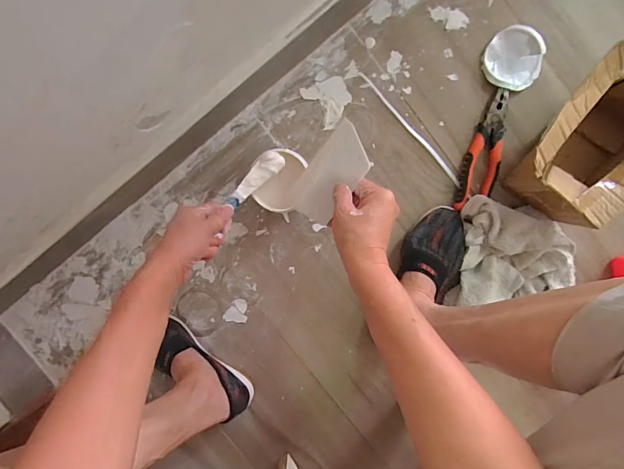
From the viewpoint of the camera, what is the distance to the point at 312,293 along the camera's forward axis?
2.154 ft

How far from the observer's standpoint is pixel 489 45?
0.571 meters

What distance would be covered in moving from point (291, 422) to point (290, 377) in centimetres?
8.7

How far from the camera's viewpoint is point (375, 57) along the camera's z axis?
1.939 feet

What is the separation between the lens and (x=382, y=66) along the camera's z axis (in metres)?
0.593

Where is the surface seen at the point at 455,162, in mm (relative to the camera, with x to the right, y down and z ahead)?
(228, -114, 605)

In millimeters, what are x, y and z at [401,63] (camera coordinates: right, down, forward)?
(139, -265, 592)

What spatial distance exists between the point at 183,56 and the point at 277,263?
359 millimetres

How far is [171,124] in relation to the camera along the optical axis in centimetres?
51.6

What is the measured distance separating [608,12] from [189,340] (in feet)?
2.700

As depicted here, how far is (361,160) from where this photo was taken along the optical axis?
0.437 meters

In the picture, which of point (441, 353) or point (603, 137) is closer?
point (441, 353)

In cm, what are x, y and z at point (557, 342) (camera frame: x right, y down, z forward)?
(21.4, 9.4, 33.3)

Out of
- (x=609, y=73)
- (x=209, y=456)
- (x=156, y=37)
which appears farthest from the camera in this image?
(x=209, y=456)

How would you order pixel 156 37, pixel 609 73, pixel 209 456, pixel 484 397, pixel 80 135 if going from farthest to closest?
pixel 209 456
pixel 609 73
pixel 80 135
pixel 156 37
pixel 484 397

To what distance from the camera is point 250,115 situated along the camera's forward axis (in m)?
0.614

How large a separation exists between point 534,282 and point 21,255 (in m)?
0.779

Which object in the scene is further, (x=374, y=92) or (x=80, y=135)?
(x=374, y=92)

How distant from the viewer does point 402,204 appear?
2.040ft

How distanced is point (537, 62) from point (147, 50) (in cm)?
54.5

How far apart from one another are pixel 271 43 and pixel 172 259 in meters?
0.309

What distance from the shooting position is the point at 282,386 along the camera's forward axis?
0.685 meters

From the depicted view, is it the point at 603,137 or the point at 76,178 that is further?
the point at 603,137
